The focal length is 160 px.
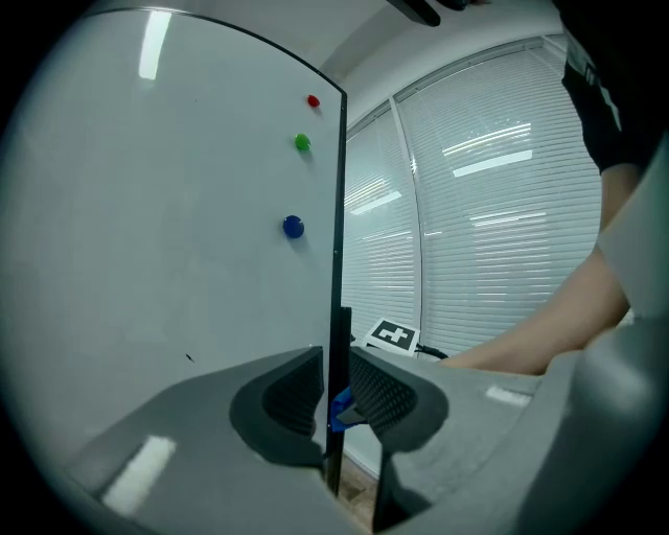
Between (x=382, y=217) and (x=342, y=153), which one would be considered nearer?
(x=342, y=153)

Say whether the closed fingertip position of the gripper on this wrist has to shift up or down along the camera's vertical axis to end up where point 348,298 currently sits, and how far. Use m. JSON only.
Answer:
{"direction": "down", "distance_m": 0.123}

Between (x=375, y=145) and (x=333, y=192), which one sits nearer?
(x=333, y=192)

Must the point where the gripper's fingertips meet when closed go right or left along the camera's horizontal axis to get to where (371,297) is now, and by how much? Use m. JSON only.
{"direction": "right", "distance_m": 0.168}

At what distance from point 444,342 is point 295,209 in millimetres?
643

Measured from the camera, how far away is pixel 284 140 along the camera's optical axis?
0.184 m

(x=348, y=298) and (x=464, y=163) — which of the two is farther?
(x=348, y=298)

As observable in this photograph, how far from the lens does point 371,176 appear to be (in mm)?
795

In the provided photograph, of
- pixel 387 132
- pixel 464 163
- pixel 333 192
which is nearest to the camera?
pixel 333 192

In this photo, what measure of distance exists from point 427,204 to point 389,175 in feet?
0.893

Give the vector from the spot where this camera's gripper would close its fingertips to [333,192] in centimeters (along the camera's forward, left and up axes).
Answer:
(13.2, 1.1, 17.4)

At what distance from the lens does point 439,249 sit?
52.8 centimetres

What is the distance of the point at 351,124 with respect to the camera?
91.3 cm

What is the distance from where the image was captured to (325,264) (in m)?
0.234

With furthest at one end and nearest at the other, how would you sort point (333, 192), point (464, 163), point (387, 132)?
point (387, 132) → point (464, 163) → point (333, 192)

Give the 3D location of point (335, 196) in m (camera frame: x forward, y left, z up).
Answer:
(0.243, 0.002, 0.114)

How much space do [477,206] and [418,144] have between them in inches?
15.99

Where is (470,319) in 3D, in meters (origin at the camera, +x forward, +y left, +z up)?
(0.428, -0.461, -0.178)

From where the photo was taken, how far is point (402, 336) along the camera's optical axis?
19.2cm

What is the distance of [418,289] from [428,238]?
20.4 centimetres

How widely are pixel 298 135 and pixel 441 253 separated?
0.575 metres

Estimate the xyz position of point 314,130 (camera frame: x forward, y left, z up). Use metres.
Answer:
(0.215, 0.037, 0.231)

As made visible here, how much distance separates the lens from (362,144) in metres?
0.859

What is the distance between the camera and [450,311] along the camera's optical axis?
1.596ft

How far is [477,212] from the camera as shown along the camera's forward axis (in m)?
0.426

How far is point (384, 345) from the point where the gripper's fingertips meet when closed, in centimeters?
9.6

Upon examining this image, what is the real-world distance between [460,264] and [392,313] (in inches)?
13.63
